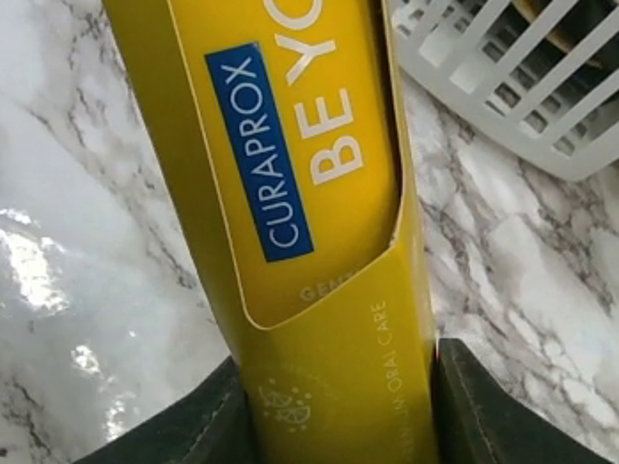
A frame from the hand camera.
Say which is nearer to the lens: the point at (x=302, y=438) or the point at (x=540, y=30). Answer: the point at (x=302, y=438)
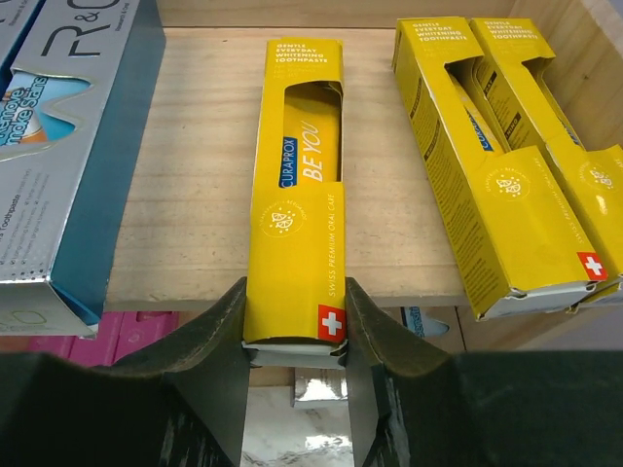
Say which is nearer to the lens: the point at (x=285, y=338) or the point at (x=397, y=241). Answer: the point at (x=285, y=338)
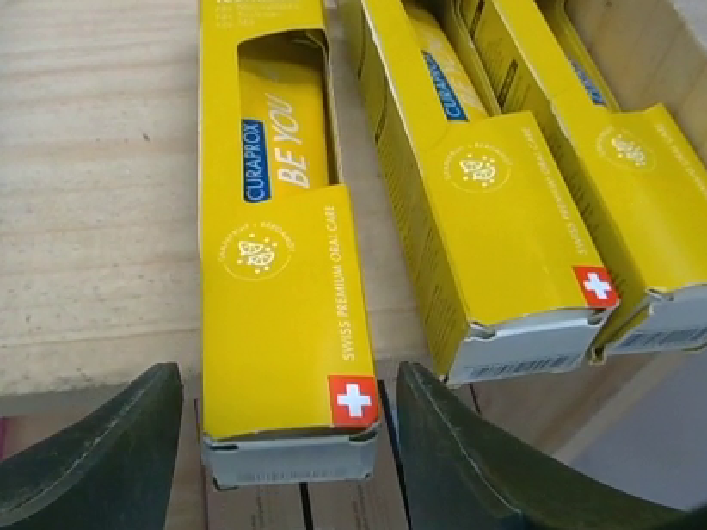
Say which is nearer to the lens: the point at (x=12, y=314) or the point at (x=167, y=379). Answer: the point at (x=167, y=379)
